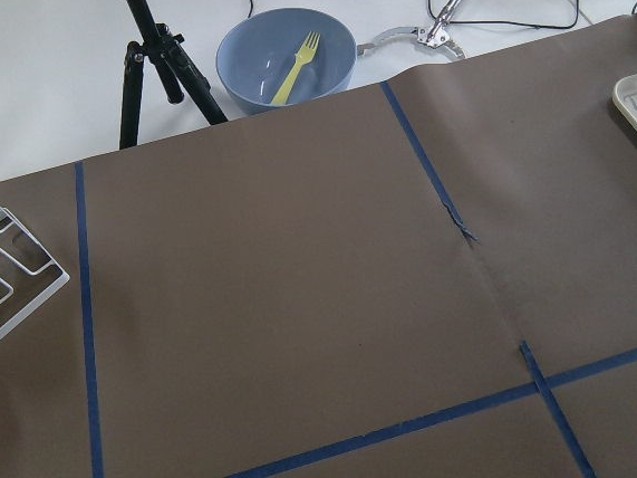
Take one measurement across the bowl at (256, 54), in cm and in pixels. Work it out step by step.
True size ≈ 19.5 cm
Edges: (217, 73), (354, 39)
Size in the image = sqrt((354 - 217)^2 + (73 - 39)^2) = 141 px
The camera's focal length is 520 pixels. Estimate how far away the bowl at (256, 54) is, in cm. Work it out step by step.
Distance = focal length * true size / size in the image = 520 * 19.5 / 141 = 71.9 cm
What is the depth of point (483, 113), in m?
0.623
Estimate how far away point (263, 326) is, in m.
0.511
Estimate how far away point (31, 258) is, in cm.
56.9
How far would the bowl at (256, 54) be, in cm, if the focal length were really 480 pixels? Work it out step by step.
Distance = focal length * true size / size in the image = 480 * 19.5 / 141 = 66.4 cm
